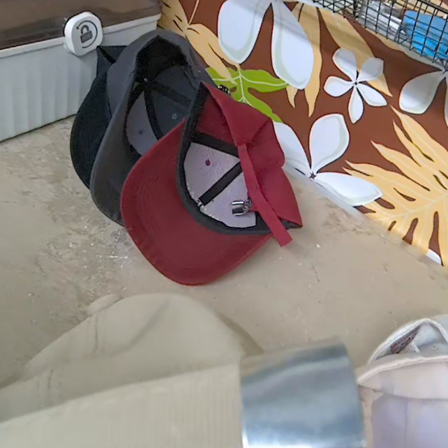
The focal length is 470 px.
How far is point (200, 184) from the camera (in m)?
0.650
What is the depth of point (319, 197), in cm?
71.7
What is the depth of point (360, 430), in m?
0.076
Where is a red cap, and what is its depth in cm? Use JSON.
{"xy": [205, 202], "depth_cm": 63.5}
